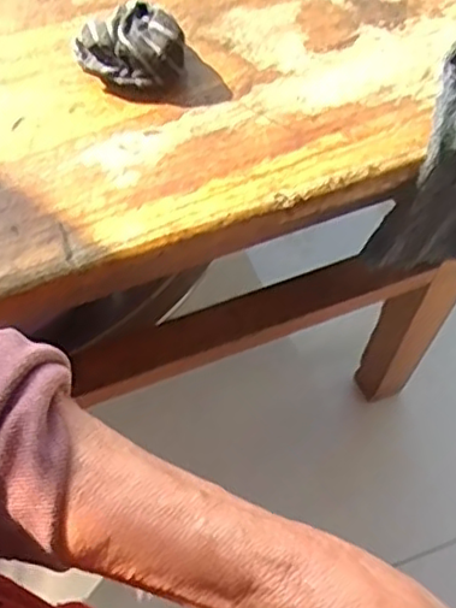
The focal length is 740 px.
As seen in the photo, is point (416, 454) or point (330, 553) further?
point (416, 454)

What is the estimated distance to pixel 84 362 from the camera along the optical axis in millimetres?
567

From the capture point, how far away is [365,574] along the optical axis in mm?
205

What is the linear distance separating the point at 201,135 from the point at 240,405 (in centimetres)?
50.2

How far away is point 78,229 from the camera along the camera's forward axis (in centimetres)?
40.3

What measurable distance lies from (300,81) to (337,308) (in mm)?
208

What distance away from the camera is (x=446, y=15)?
500mm

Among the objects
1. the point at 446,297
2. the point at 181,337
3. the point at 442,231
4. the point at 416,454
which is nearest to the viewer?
the point at 442,231

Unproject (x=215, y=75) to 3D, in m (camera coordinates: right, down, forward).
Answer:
(-0.008, -0.138, 0.461)

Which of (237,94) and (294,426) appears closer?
(237,94)

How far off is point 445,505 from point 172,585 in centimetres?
68.9

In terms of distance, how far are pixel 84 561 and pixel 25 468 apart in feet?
0.113

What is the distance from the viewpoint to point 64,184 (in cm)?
41.8

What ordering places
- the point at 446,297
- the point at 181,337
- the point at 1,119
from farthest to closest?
the point at 446,297, the point at 181,337, the point at 1,119

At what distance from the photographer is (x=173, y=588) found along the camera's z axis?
0.220 metres

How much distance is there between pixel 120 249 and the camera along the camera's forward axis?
0.398m

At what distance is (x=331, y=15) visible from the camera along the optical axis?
49.6 cm

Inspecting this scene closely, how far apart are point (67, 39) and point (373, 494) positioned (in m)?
0.612

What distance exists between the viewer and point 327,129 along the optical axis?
0.445 meters

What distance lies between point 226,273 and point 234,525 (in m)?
0.555

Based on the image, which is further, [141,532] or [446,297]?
[446,297]

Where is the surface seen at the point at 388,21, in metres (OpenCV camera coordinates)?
(0.103, -0.181, 0.496)

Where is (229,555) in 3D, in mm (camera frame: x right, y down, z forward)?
(0, 73, 210)
